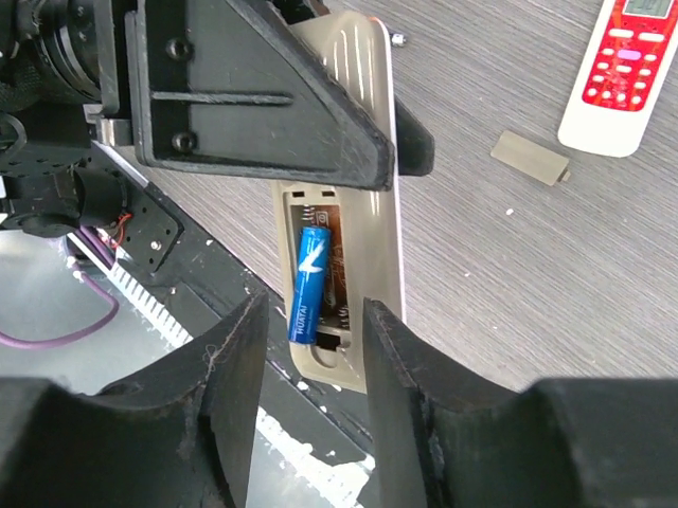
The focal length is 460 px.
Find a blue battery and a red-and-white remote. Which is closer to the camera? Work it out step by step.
Blue battery: pixel (315, 235), depth ≈ 16.1 cm
Red-and-white remote: pixel (639, 26), depth ≈ 31.9 cm
Comparison: 16.1 < 31.9
Closer to the camera: blue battery
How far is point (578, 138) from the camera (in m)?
0.341
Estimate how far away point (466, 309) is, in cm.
39.2
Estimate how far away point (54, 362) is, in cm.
58.3
